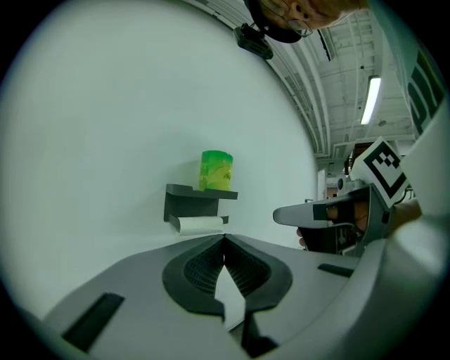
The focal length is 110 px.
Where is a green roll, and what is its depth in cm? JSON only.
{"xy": [216, 166], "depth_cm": 25.3}
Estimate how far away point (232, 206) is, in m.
0.395
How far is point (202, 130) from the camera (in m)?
0.321
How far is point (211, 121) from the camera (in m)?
0.342
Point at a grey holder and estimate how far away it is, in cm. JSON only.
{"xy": [185, 202], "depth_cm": 28.2}
